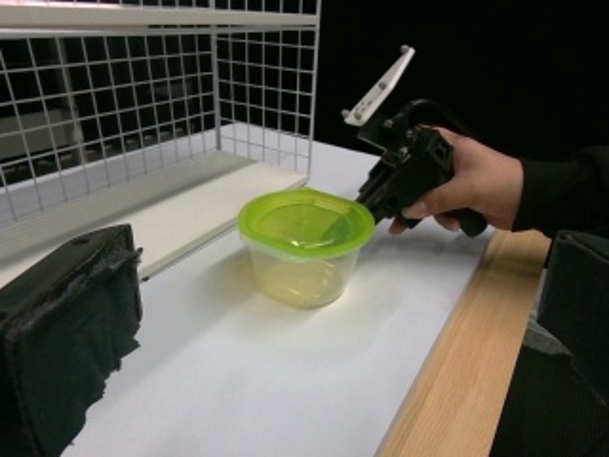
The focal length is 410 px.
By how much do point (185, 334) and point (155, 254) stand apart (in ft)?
0.31

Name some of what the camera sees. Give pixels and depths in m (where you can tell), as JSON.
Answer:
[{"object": "tub", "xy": [307, 240]}, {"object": "table", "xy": [231, 372], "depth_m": 0.264}]

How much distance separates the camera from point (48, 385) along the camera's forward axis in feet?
0.20

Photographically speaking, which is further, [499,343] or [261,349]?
[499,343]

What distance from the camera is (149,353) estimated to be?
27.2cm

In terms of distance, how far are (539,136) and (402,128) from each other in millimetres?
484

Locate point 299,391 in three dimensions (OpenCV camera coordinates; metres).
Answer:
(-0.003, 0.101, 0.255)

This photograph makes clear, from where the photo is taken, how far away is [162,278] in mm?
346

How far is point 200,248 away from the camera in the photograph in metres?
0.39

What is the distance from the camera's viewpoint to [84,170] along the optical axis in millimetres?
508

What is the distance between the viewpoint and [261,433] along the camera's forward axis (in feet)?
0.75

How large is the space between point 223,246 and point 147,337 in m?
0.13

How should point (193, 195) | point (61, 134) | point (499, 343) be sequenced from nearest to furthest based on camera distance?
1. point (499, 343)
2. point (193, 195)
3. point (61, 134)

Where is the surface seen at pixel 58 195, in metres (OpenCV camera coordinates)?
(-0.276, -0.037, 0.459)

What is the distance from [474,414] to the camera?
0.891ft

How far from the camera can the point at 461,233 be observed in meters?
0.45

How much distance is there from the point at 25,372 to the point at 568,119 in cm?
79.2

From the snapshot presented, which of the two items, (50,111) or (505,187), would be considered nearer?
(505,187)
